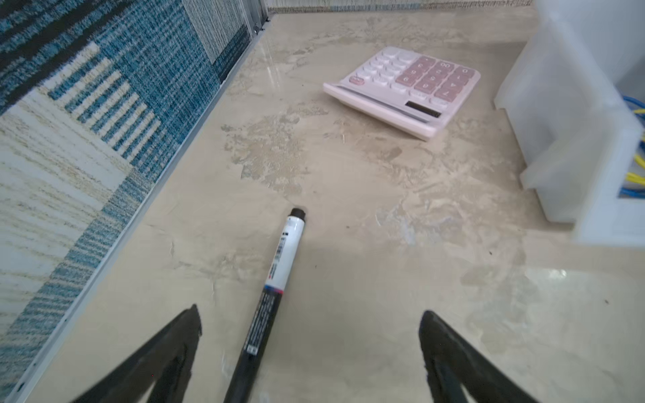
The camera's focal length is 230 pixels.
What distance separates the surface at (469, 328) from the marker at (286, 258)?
13.5 centimetres
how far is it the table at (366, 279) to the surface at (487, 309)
8.2 centimetres
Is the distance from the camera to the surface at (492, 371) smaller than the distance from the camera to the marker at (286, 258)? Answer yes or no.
yes
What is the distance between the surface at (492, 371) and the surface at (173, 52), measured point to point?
42.6 centimetres
